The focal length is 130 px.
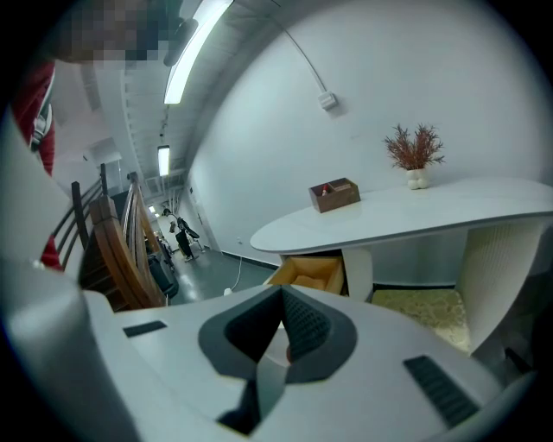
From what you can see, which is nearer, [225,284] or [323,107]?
[323,107]

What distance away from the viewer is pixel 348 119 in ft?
1.913

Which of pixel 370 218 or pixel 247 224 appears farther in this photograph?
pixel 247 224

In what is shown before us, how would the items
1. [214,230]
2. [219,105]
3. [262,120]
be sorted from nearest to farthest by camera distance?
[262,120]
[219,105]
[214,230]

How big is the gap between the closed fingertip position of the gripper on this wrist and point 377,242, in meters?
0.238

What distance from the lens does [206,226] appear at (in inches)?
119.82

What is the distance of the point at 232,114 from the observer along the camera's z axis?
45.69 inches

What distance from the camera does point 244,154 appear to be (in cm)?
124.8

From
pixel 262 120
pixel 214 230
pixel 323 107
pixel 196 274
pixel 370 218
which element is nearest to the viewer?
pixel 370 218

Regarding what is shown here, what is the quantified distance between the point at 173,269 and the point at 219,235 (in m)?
1.839

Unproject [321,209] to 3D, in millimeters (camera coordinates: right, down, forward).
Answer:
(181, -38, 552)

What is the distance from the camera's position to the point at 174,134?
1.798m

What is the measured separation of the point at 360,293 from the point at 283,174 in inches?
36.46

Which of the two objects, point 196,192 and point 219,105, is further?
point 196,192

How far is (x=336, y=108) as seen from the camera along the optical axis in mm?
594

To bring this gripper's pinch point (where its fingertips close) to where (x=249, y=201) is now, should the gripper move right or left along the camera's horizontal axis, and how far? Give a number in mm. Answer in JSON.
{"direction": "left", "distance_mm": 348}

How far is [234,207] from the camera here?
5.704 feet

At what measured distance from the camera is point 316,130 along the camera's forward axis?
72.8 centimetres

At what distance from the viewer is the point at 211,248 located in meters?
3.506

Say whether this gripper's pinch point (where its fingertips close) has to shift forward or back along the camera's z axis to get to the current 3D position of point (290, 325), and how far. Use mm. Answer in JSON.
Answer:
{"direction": "back", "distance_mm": 18}

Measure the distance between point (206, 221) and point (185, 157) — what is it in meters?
1.753

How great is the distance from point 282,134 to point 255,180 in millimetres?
537

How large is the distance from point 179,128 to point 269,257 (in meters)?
2.706

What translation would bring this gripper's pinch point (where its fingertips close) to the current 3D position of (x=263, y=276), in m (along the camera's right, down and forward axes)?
(-0.212, 0.695, 1.463)

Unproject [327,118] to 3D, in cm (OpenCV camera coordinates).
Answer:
(28.9, -60.6, 65.4)

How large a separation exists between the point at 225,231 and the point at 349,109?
7.666 ft

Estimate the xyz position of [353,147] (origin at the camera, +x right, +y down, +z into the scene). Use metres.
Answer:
(0.418, -0.404, 0.631)
